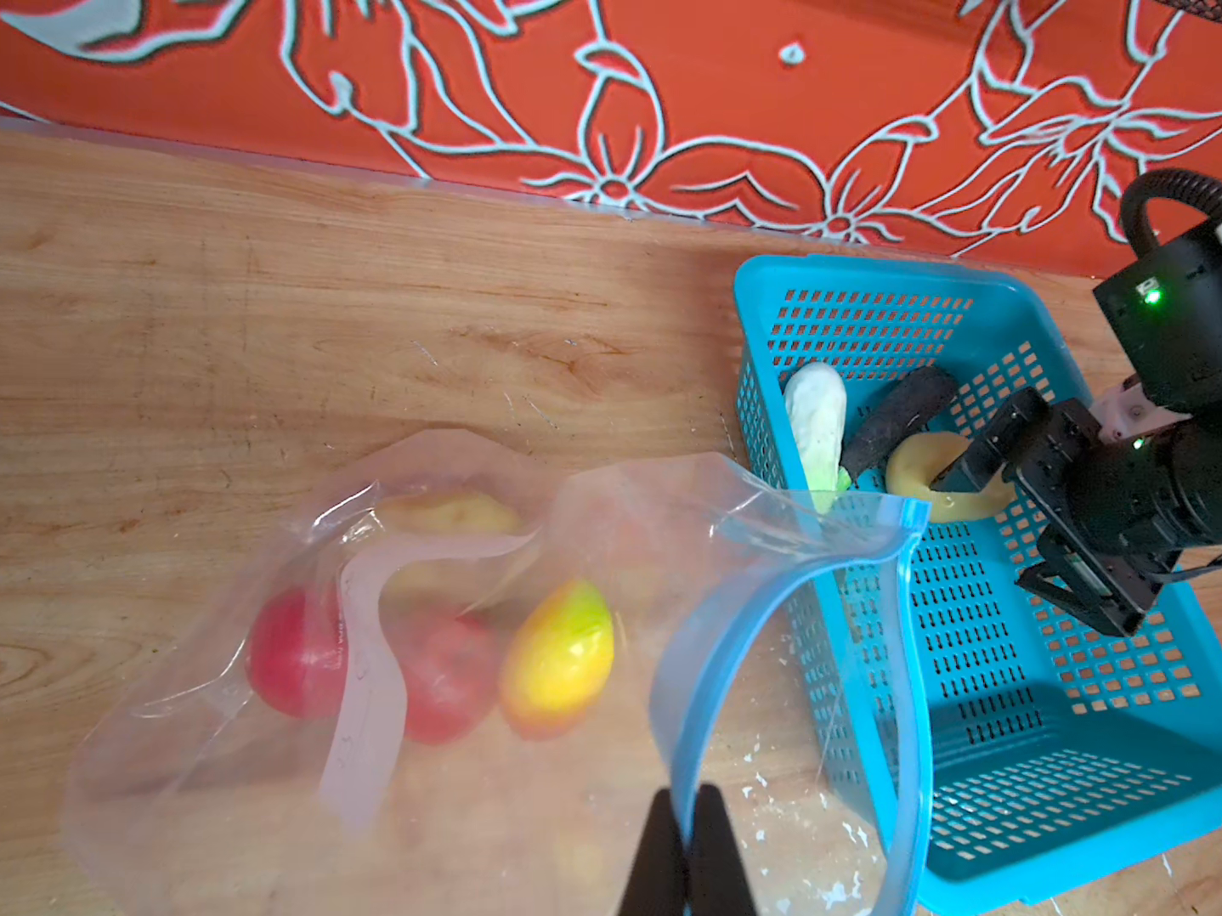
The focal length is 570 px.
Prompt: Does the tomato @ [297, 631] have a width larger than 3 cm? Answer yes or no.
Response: Yes

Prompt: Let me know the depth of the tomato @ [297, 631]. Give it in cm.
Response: 27 cm

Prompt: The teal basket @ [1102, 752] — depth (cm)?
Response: 38 cm

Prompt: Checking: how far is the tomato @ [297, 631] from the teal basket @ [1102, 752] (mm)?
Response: 478 mm

